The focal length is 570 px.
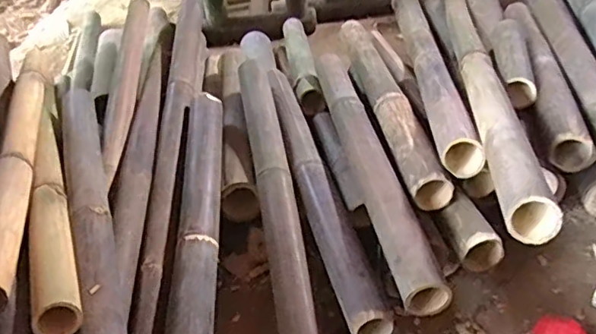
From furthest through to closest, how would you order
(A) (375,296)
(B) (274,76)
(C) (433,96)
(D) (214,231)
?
(B) (274,76), (C) (433,96), (D) (214,231), (A) (375,296)

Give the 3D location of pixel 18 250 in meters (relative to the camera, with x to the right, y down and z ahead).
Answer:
(-0.297, 0.088, 0.603)

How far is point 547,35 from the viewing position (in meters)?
1.07

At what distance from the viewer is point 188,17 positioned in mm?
1202

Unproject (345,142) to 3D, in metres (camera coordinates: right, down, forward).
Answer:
(0.075, -0.039, 0.898)

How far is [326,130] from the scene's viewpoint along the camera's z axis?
3.295 feet

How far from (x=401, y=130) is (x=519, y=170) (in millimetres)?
307

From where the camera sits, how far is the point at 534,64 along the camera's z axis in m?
0.93

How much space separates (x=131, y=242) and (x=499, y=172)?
474 mm

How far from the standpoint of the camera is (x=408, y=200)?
0.76 metres

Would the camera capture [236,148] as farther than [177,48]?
No

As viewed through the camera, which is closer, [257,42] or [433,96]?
[433,96]

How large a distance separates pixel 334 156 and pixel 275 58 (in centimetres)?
56.3

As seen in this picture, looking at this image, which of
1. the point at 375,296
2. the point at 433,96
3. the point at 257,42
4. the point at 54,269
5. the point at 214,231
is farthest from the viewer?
the point at 257,42

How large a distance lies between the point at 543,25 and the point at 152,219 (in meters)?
0.82

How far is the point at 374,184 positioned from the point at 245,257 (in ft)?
0.80

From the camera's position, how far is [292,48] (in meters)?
1.38

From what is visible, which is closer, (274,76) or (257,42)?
(274,76)

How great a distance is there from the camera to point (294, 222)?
806 millimetres

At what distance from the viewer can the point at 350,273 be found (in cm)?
70.3

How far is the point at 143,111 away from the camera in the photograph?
1.01 metres

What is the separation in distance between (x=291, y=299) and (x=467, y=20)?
30.45 inches

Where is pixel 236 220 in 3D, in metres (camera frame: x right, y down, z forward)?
(-0.097, 0.084, 0.894)
